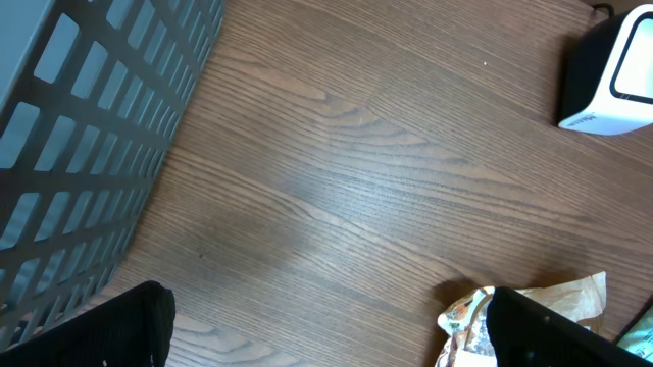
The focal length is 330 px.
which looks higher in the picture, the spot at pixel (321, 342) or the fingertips The fingertips.
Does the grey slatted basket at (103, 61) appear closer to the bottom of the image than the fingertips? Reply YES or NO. NO.
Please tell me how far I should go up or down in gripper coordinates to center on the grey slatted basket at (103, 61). 0.056 m up.
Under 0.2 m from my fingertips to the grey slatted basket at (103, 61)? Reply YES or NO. YES.
